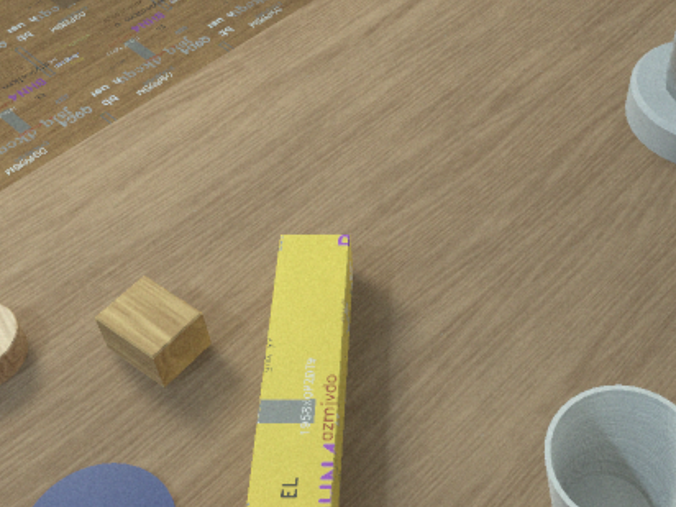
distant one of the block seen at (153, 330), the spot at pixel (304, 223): spot at pixel (304, 223)
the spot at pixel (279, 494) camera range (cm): 54
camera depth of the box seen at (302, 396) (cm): 58
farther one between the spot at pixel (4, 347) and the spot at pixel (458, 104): spot at pixel (458, 104)
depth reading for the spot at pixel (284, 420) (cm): 57
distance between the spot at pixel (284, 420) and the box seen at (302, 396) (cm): 2
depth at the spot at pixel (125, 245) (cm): 71
